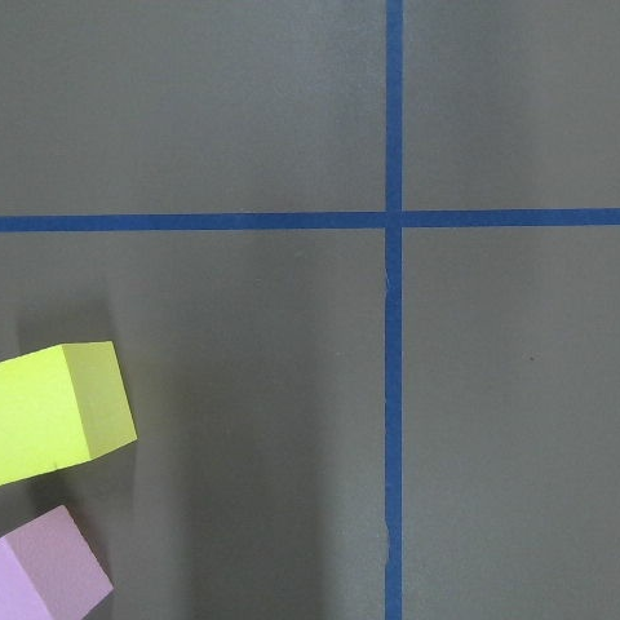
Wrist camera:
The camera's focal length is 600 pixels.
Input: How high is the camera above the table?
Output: The camera is at 35.9 cm.
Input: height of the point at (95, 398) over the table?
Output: Its height is 4.0 cm.
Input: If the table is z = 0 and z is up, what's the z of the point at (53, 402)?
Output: It's 6.0 cm up.
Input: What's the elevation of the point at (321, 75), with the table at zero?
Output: Its height is 0.0 cm.
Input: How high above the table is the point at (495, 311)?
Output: It's 0.0 cm up.
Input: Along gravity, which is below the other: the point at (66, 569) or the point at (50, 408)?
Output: It's the point at (66, 569).
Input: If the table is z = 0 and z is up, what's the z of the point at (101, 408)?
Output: Its height is 3.6 cm.
